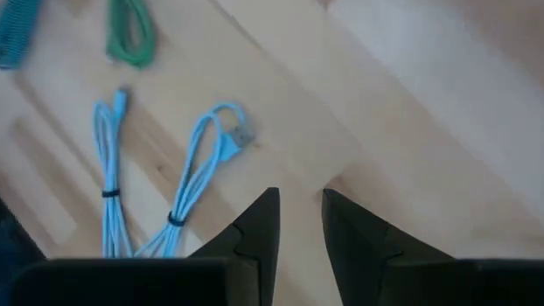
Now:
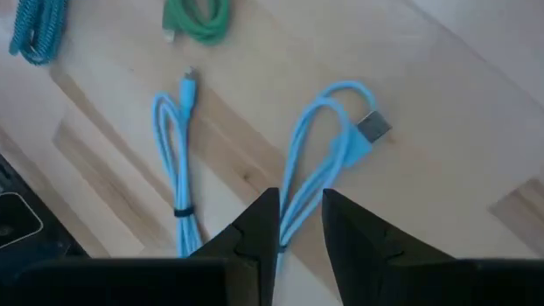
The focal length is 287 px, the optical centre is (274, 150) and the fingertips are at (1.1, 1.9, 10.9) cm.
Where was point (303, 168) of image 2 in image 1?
[196, 163]
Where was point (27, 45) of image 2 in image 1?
out of view
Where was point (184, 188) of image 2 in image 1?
[111, 174]
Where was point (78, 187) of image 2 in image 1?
[26, 171]
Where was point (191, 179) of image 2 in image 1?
[119, 168]
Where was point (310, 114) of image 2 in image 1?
[203, 123]
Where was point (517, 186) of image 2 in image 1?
[330, 178]
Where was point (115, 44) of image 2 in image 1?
[68, 61]
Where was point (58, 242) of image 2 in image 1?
[1, 222]
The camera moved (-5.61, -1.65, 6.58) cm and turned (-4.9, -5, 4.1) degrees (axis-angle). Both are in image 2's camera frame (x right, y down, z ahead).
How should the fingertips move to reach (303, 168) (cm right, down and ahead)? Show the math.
Same point in image 1: (196, 163)
Lens distortion: small
Corrected for the turn = (196, 163) rotated by (4.9, 5, -4.1) degrees = (223, 143)
Parallax in x = 223 − 303 = -80 px
Pixels from centre = 223 − 274 = -51 px
Depth = (focal length × move right − pixels from centre × move ahead) / parallax = (287 × (-5.61) − (-51) × 6.58) / (-80) = (-1610.07 − (-335.58)) / (-80) = -1274.49 / (-80) = 15.9 cm
Right of the camera = (x − centre x) × depth / focal length = (303 − 274) × 15.9 / 287 = 1.6 cm
Down from the camera = (y − centre y) × depth / focal length = (168 − 150) × 15.9 / 287 = 1.0 cm
Offset = (right, down, depth) − fingertips = (1.6, 1.0, 15.9) − (1.1, 1.9, 10.9) = (0.5, -0.9, 5.0) cm
Between the fingers? no
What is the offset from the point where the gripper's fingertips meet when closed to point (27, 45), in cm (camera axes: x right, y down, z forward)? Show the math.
Same point in image 1: out of view, so can't triangulate
Depth ≈ 20.3 cm
Right of the camera = (x − centre x) × depth / focal length = (27 − 274) × 20.3 / 287 = -17.5 cm
Down from the camera = (y − centre y) × depth / focal length = (45 − 150) × 20.3 / 287 = -7.4 cm
Offset = (right, down, depth) − fingertips = (-17.5, -7.4, 20.3) − (1.1, 1.9, 10.9) = (-18.6, -9.3, 9.4) cm
Between the fingers? no
